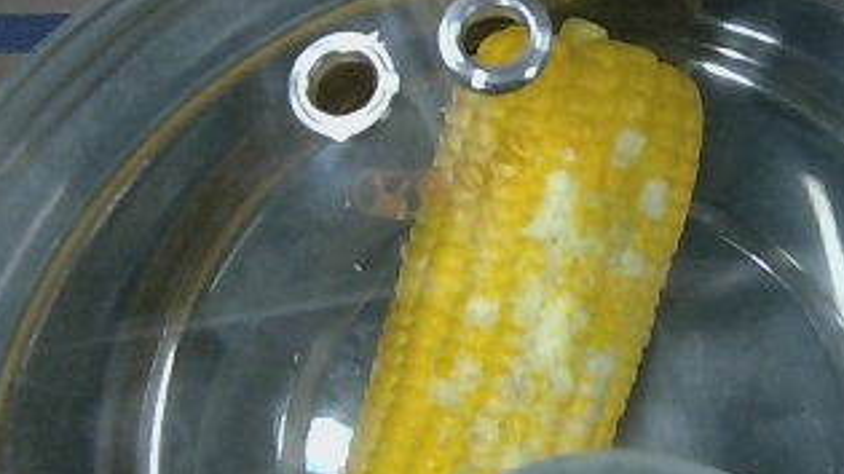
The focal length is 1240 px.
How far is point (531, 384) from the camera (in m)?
0.228
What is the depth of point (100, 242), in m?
0.212
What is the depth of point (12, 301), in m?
0.201
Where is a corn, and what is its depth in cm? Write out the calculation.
Position in the image: (558, 183)
Endpoints: (400, 276), (641, 350)
Span in the image = √((641 - 400)² + (350 - 276)²) = 252 px
Physical span ≈ 4.8 cm
Depth = focal length · physical span / span in the image = 1240 · 4.8 / 252 = 23.6 cm
